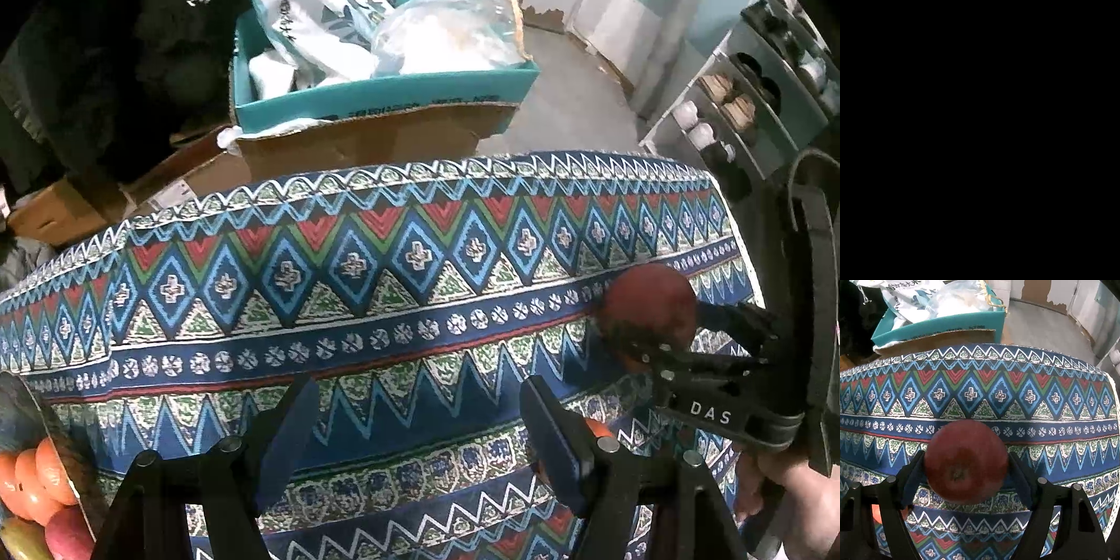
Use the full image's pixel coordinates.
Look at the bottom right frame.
1. Could you tell me how far apart the apple near column 966, row 463 and the spot at column 1026, row 485 really are? Answer in millimeters. Roughly is fine. Return JSON.
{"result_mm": 42}
2. camera to the spot at column 1045, row 472 distance pls
Answer in millimeters. Roughly is fine. Return JSON.
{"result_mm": 132}
3. Which is nearest the camera out of the spot at column 1045, row 459 and the spot at column 956, row 423? Return JSON.
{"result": "spot at column 956, row 423"}
4. Compare the depth of the apple near column 966, row 463 and the spot at column 898, row 357. Which is farther? Return JSON.
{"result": "spot at column 898, row 357"}
5. which one is more distant the spot at column 1026, row 485 or the spot at column 910, row 380
Return JSON.
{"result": "spot at column 910, row 380"}
6. The spot at column 943, row 362 is how far from the camera? Answer in millimeters. Roughly is fine. Return JSON.
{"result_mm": 144}
